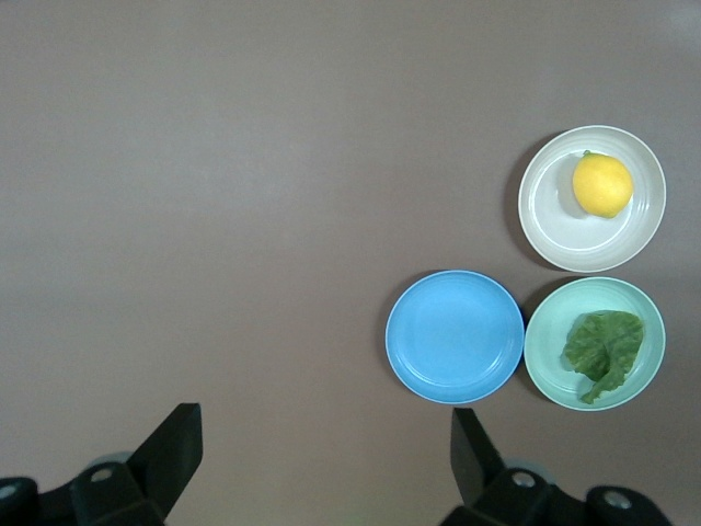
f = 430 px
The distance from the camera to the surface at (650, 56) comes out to 567 mm.
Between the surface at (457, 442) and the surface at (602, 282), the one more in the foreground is the surface at (457, 442).
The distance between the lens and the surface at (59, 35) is 594 mm.
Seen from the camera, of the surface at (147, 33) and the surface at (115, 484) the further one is the surface at (147, 33).
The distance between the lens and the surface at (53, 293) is 644 mm.
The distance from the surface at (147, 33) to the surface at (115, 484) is 660 mm.
